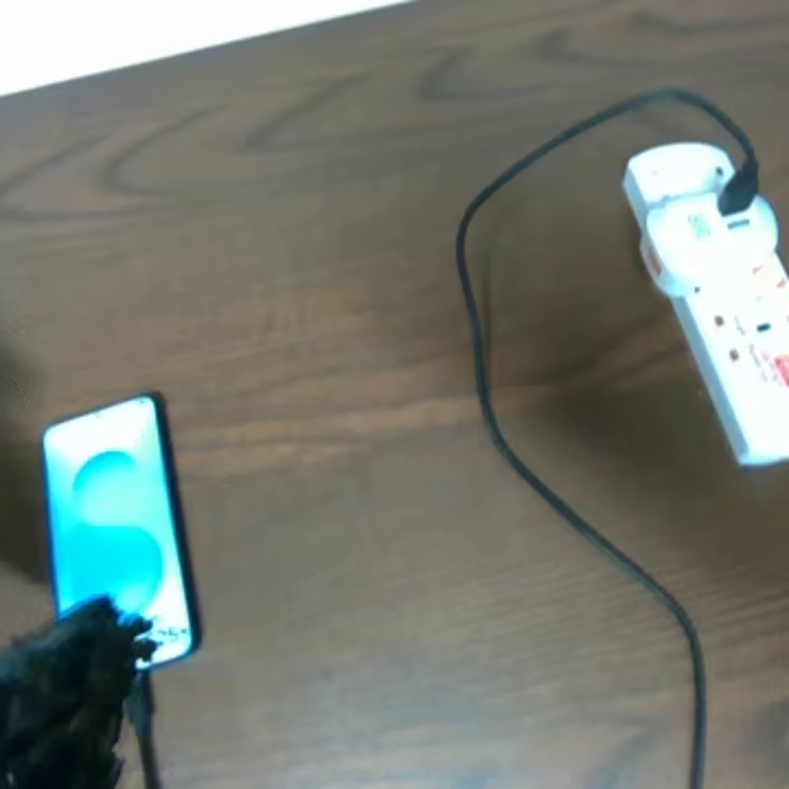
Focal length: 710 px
Question: With x set to the phone's center column, would img[:, :x] contain the white adapter's center?
Answer: No.

Question: An arm moving in from the image's right side grabs the first object it reaches horizontally. Which is it, the phone or the white adapter?
Answer: The white adapter.

